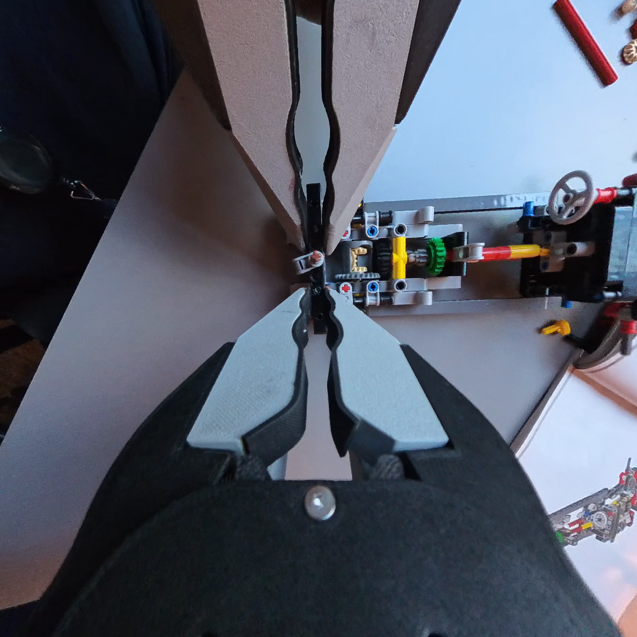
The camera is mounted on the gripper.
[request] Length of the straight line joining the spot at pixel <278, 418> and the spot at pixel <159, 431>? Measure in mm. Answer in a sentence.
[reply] The straight-line distance between the spot at pixel <278, 418> and the spot at pixel <159, 431> is 29 millimetres.
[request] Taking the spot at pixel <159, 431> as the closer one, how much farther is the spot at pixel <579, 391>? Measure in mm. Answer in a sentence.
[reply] The spot at pixel <579, 391> is more remote from the camera than the spot at pixel <159, 431> by 143 millimetres.
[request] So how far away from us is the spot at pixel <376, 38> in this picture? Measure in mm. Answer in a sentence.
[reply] The camera is separated from the spot at pixel <376, 38> by 82 millimetres.
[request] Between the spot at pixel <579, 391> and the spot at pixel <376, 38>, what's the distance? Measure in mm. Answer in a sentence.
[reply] The straight-line distance between the spot at pixel <579, 391> and the spot at pixel <376, 38> is 267 millimetres.
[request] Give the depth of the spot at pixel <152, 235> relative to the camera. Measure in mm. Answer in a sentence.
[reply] The spot at pixel <152, 235> appears at a camera distance of 170 millimetres.
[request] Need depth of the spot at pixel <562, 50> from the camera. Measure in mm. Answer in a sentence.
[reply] The spot at pixel <562, 50> is at a depth of 173 millimetres.
